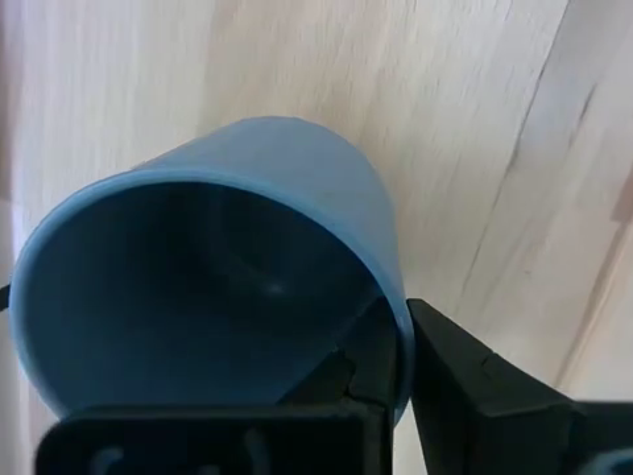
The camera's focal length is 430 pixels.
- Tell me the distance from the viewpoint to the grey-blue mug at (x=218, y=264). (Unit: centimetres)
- 17.0 centimetres
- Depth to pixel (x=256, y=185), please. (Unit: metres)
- 0.076 metres
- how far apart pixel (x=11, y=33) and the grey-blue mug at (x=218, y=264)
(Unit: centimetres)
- 16.2 centimetres
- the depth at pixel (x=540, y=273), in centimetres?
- 22.2 centimetres
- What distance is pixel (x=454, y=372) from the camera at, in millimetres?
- 65 millimetres
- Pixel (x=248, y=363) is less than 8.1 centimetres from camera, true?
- No
